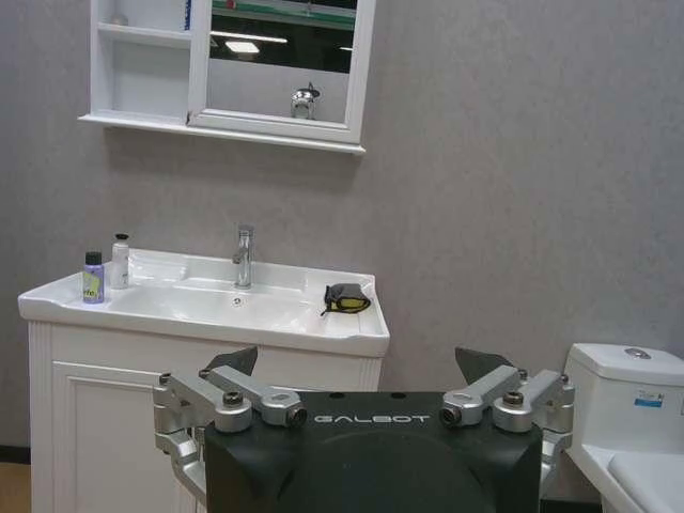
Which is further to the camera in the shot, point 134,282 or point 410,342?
point 410,342

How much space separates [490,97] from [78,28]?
1.222 meters

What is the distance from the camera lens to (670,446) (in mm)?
1260

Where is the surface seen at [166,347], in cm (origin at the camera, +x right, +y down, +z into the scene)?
(-36.8, 19.1, 89.0)

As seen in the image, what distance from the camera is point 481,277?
1.330m

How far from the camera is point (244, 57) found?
1137 mm

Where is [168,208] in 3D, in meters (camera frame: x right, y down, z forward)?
(-0.526, -0.157, 1.291)

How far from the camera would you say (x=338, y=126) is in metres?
1.135

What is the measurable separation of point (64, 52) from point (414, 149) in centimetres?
107.1

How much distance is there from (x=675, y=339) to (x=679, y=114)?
0.715 m

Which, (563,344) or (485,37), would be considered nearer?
(485,37)

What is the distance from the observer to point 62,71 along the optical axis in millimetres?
1218

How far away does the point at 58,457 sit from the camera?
951mm

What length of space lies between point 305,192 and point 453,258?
0.511 metres

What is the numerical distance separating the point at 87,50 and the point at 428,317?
4.328 feet

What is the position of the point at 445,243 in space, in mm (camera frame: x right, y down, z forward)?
(340, -51, 1310)

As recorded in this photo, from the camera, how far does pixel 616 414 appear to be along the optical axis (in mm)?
1244

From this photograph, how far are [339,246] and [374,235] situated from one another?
0.116 m

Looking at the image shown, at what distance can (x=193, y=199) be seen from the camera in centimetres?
128.4

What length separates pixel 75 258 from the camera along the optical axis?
4.343 feet
